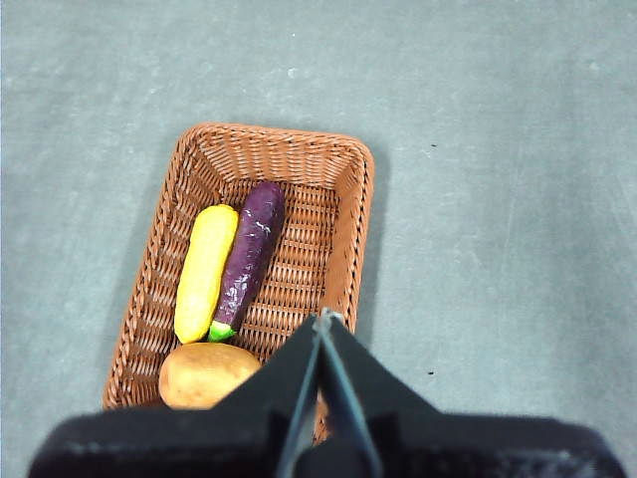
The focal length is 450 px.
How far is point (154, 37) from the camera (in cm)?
56.9
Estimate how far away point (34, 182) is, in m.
0.50
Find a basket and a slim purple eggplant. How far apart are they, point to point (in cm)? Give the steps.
Basket: pixel (343, 213), depth ≈ 44.2 cm
Slim purple eggplant: pixel (247, 255), depth ≈ 41.2 cm
Gap across the image ≈ 9.9 cm
Depth gap = 44.2 − 41.2 = 3.0 cm
Total distance = √(gap across the image² + depth gap²) = √(9.9² + 3.0²) = 10.3 cm
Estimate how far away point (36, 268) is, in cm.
46.8
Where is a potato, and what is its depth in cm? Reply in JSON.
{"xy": [201, 373], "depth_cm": 35.9}
